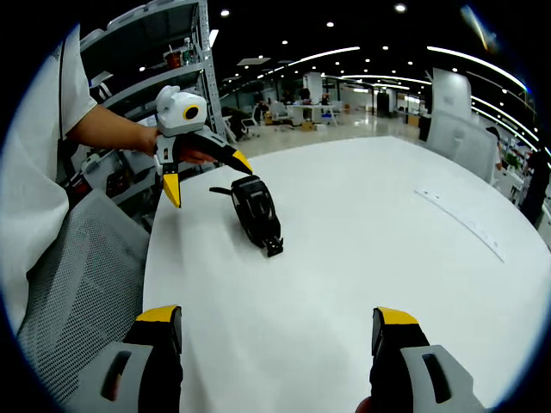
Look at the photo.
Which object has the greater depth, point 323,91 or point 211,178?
point 323,91
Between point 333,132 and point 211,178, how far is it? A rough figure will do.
4.0 meters
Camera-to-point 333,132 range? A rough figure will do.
3.7 meters
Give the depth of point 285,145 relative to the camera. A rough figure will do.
3.2 meters
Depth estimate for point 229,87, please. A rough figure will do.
4.3 meters
